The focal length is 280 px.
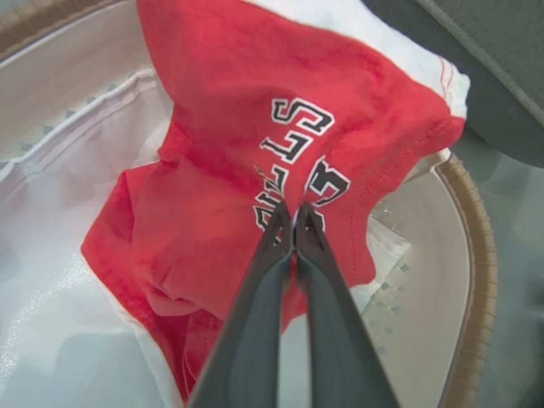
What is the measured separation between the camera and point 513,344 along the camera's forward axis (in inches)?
12.51

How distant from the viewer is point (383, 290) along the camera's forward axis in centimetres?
18.6

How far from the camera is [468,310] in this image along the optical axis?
134mm

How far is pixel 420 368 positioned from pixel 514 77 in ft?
0.814

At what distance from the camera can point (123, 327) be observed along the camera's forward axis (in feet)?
0.588

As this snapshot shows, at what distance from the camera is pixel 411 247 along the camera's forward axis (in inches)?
6.97

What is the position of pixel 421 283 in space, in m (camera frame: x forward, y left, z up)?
(0.162, -0.090, -0.048)

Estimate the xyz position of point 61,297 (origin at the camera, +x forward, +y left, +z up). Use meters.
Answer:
(0.172, 0.127, -0.057)

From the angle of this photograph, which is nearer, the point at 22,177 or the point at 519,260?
the point at 22,177

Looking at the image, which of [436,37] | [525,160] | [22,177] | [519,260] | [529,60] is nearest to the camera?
[22,177]

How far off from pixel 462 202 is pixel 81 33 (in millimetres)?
197

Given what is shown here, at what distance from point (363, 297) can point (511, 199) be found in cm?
33.1

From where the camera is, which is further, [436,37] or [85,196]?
[436,37]

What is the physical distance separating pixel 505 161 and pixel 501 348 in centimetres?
25.1

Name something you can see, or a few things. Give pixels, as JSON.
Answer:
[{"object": "red garment", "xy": [241, 141]}]

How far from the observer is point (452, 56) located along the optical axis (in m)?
0.240

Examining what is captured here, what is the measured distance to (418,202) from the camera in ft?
0.536

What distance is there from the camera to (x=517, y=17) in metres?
0.184
